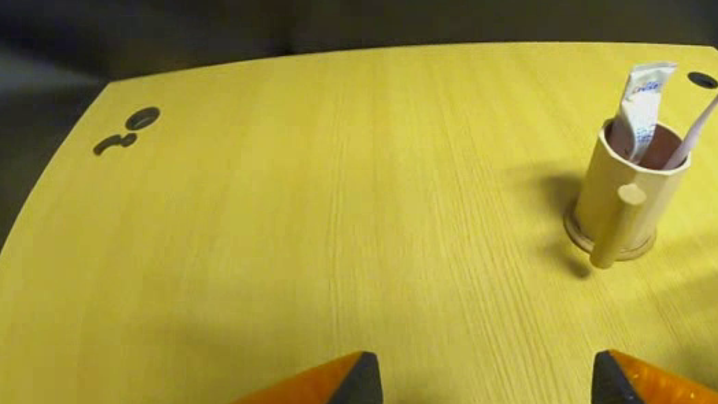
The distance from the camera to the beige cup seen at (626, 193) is 25 cm.
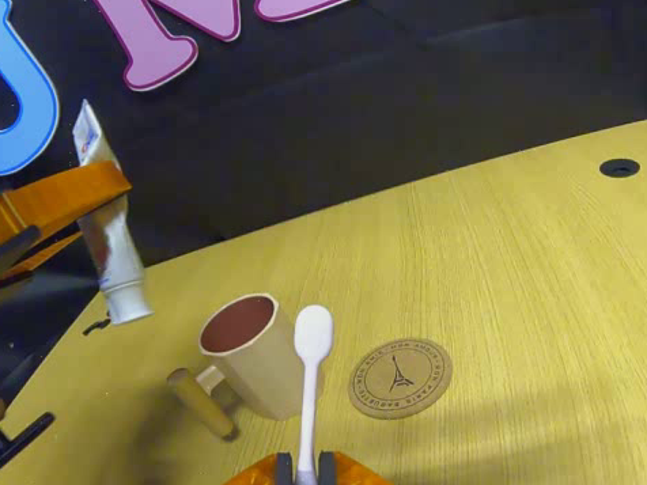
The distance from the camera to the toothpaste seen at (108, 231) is 24 cm.
